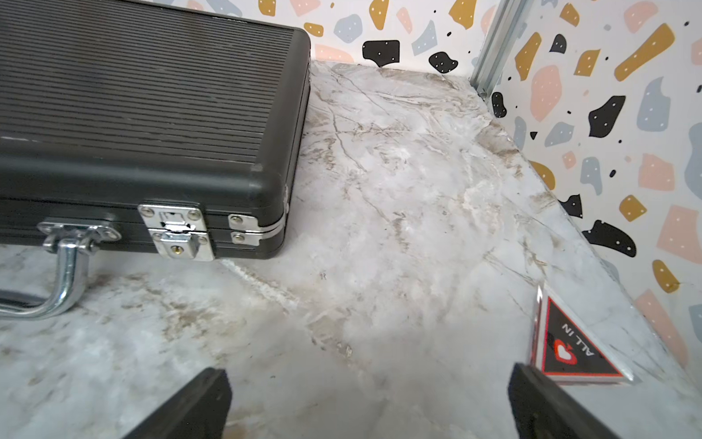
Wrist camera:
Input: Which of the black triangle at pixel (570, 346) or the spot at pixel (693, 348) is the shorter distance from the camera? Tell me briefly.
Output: The closer one is the black triangle at pixel (570, 346).
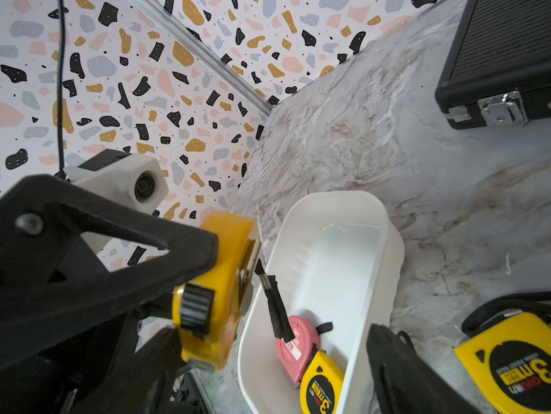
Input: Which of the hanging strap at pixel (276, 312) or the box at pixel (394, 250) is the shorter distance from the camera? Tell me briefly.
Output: The closer one is the hanging strap.
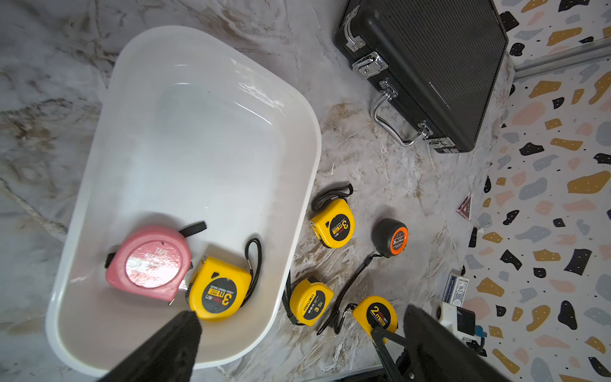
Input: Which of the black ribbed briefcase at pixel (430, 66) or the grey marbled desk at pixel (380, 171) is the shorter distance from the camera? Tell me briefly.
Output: The closer one is the black ribbed briefcase.
